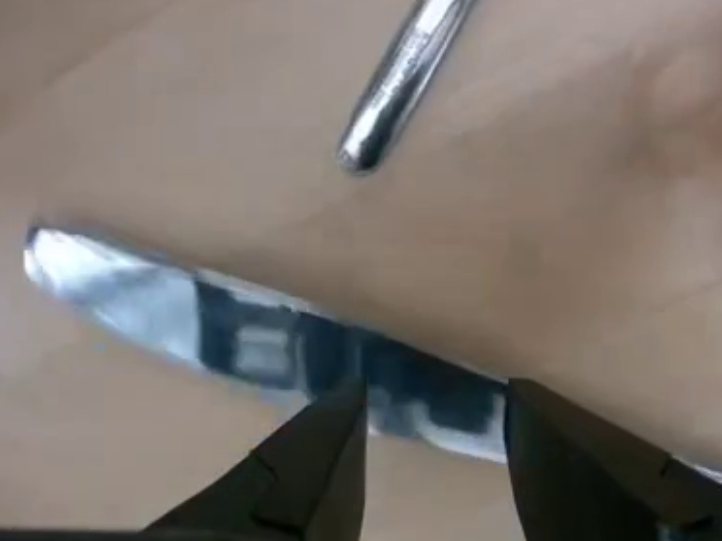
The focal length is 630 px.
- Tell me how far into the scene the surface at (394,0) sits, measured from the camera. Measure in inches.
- 4.6 in
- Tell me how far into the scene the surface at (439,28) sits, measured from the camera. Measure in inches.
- 4.6 in
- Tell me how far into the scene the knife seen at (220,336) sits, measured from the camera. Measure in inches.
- 5.2 in
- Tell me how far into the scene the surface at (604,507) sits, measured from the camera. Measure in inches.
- 2.6 in
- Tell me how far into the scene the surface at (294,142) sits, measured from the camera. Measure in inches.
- 4.9 in
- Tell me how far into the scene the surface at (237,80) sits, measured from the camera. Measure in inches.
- 4.9 in
